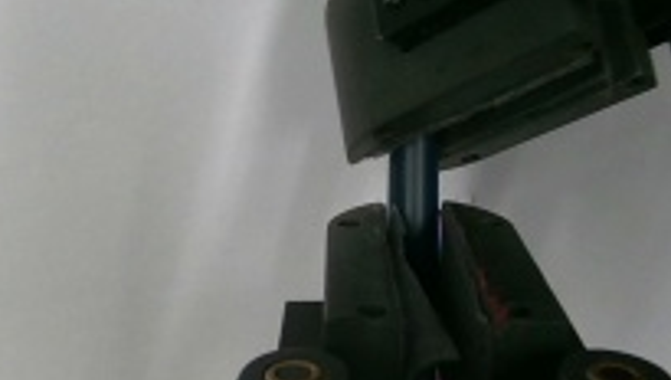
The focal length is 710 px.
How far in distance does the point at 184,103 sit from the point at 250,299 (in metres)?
0.042

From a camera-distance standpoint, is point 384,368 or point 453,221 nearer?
point 384,368

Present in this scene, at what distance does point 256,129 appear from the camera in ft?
0.464

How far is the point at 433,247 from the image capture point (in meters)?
0.094

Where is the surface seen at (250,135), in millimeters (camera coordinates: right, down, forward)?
(-17, -11, 142)

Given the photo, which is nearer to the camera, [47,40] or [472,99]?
[472,99]

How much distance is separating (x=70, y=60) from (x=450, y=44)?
0.085 metres

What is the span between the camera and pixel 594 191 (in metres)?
0.145

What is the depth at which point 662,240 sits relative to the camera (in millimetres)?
147

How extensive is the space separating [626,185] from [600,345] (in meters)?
0.035

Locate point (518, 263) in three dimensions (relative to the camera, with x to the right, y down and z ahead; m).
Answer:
(0.022, 0.009, 0.085)

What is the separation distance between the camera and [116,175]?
14.3 centimetres

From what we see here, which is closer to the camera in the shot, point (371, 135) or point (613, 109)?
point (371, 135)

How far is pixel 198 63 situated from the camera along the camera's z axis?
139 millimetres

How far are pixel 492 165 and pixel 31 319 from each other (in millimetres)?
101

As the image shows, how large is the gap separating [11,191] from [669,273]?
137mm

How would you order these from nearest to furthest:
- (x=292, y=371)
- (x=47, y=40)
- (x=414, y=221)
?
(x=292, y=371) → (x=414, y=221) → (x=47, y=40)

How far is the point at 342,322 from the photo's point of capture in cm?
7.3

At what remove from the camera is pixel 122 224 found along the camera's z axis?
144 millimetres

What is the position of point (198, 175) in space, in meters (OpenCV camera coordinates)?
(-0.028, -0.003, 0.143)

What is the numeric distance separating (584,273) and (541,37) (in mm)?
74

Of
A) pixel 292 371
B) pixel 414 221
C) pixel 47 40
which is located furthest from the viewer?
pixel 47 40

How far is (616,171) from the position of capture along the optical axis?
0.473ft
